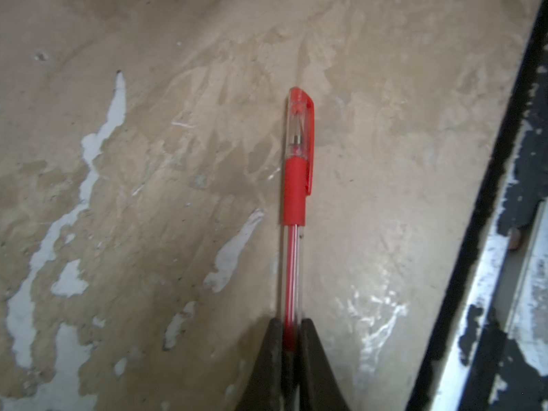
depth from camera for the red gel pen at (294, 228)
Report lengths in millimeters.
Roughly 101 millimeters
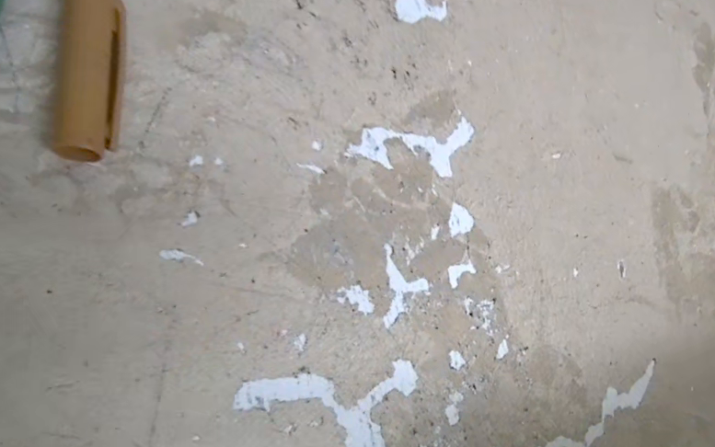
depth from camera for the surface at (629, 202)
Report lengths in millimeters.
Roughly 337 millimeters
